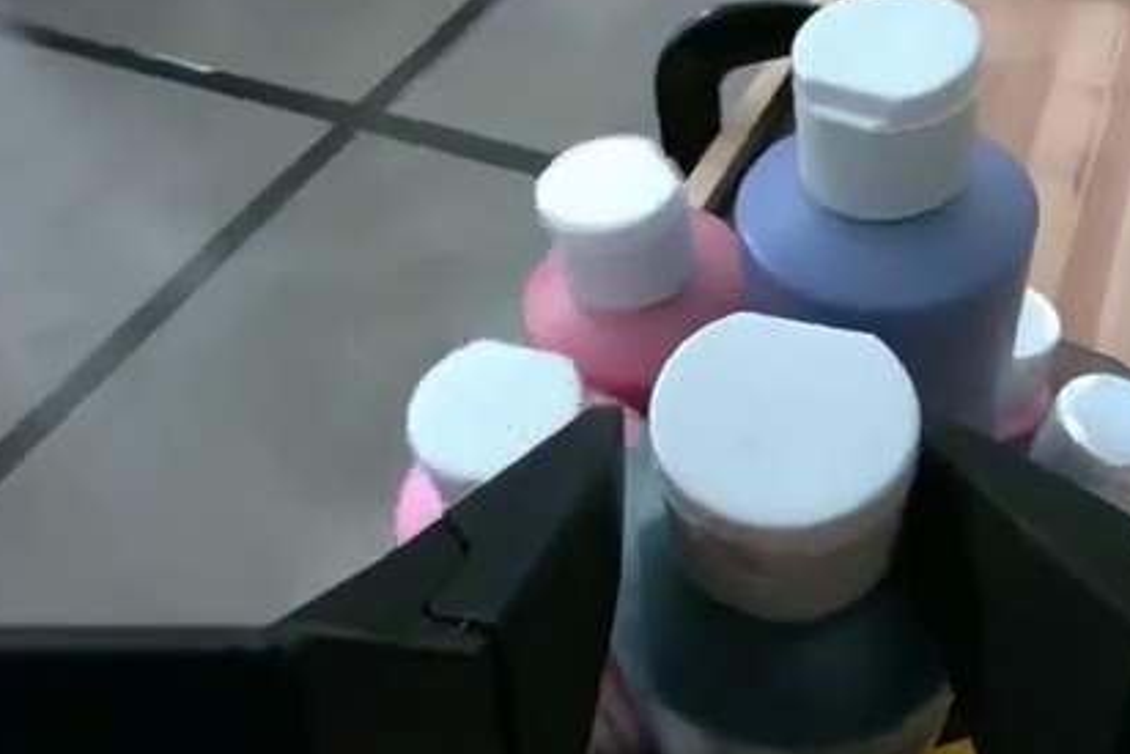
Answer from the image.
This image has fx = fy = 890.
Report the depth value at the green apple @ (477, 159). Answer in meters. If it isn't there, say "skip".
skip
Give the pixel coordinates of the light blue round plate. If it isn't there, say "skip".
skip
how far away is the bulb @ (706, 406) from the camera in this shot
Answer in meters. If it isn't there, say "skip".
skip
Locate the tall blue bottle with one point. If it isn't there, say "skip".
(884, 223)
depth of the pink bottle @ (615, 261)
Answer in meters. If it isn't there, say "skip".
0.159 m
